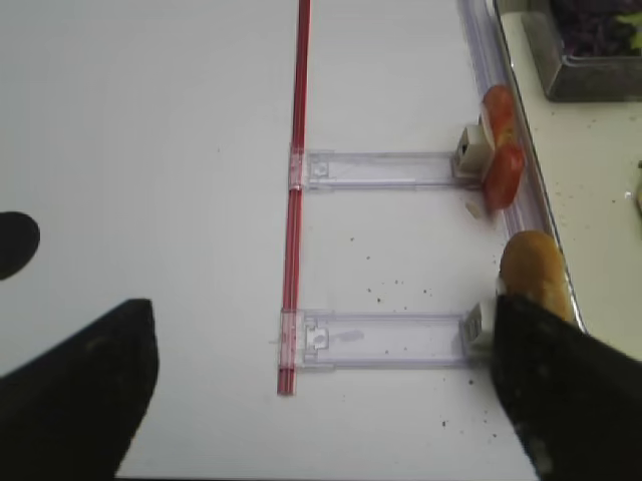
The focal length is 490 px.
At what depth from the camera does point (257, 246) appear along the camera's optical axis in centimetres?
36.7

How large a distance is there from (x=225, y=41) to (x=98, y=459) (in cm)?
44.7

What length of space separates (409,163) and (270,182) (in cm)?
11.5

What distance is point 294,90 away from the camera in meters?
0.446

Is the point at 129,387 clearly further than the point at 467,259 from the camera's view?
No

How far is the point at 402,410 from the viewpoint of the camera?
307mm

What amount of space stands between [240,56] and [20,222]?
237 mm

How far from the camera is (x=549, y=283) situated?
0.824ft

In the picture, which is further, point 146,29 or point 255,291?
point 146,29

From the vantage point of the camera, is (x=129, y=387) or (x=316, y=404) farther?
(x=316, y=404)

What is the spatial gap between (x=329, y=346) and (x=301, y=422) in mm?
50

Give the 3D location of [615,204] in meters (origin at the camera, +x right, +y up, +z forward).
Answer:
(0.223, 0.010, 0.376)

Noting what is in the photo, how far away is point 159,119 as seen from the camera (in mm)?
432

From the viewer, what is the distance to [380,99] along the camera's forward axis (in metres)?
0.439

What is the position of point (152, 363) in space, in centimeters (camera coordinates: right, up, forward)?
(-4.1, -3.5, 12.0)

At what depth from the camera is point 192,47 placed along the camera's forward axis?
18.81 inches

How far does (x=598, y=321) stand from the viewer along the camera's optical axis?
1.085 ft

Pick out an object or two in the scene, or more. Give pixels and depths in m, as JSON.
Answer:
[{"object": "tray", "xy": [546, 215], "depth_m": 0.364}]
